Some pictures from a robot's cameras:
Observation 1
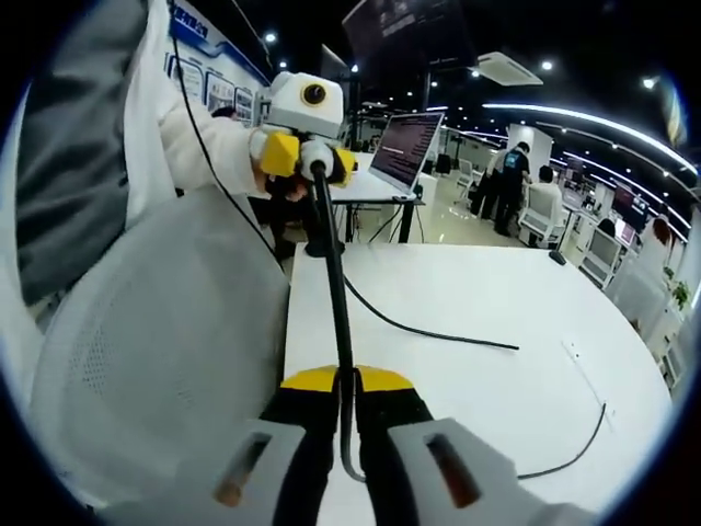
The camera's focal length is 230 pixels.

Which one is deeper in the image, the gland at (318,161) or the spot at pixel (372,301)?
the spot at pixel (372,301)
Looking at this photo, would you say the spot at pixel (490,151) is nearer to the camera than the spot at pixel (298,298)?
no
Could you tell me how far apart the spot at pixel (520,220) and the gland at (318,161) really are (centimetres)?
293.9 cm
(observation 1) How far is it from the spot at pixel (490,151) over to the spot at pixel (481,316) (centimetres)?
559.2 cm
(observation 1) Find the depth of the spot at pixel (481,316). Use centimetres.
42.1 cm
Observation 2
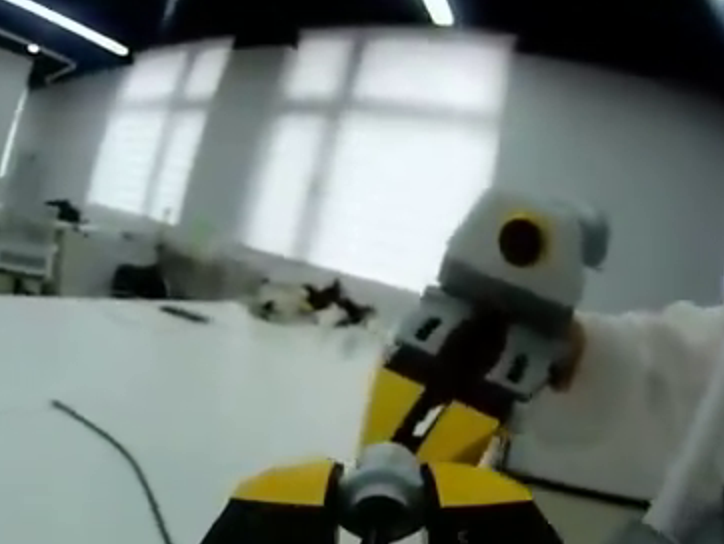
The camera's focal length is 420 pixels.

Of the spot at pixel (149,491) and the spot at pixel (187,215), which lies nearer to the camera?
the spot at pixel (149,491)
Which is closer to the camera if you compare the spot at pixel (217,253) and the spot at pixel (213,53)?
the spot at pixel (217,253)
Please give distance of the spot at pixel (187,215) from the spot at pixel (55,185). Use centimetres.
223.8 cm
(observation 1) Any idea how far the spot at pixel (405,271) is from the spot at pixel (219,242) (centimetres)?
41.3 cm
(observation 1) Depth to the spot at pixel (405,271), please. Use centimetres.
54.9 cm
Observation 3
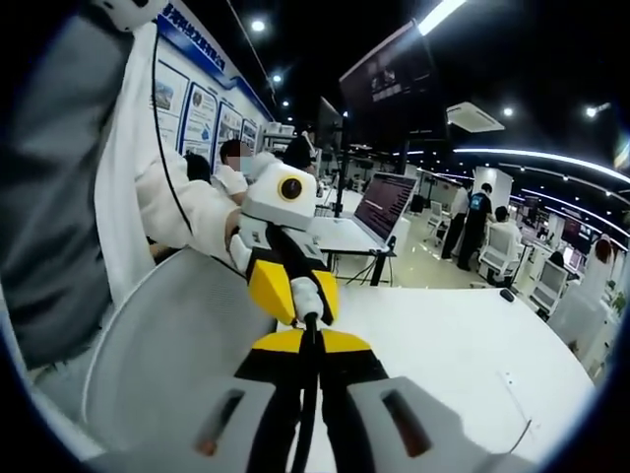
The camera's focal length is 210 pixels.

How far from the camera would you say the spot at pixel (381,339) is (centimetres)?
45.4 cm
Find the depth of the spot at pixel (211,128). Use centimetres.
186.9 cm
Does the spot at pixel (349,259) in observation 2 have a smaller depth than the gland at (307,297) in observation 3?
no
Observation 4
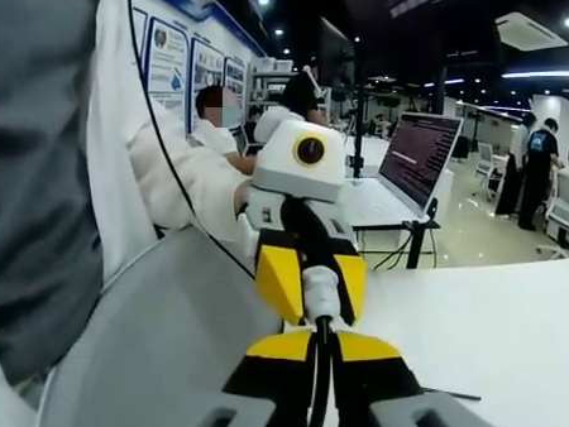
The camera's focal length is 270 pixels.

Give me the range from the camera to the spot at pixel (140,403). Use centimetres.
17.4 cm
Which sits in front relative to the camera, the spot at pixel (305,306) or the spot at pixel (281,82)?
the spot at pixel (305,306)
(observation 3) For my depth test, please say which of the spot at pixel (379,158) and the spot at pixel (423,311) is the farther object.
the spot at pixel (379,158)
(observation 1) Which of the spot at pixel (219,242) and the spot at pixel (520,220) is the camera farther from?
the spot at pixel (520,220)
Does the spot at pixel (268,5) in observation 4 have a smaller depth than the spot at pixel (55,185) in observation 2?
yes
